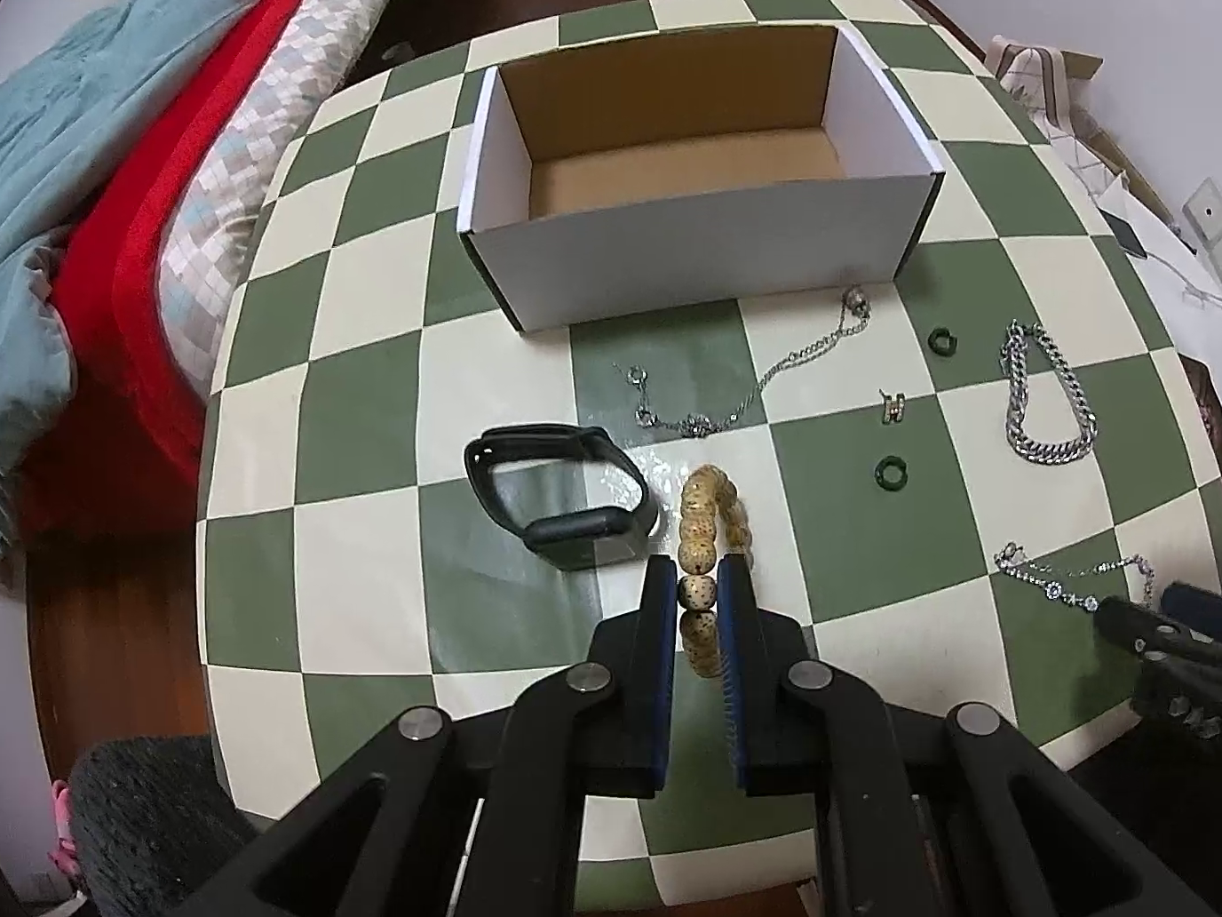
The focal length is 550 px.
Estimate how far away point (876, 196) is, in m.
0.183
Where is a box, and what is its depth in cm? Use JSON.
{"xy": [661, 171], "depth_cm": 26.7}
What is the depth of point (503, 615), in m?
0.193
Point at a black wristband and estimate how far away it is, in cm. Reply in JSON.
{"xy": [562, 539], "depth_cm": 17.3}
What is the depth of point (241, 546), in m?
0.203
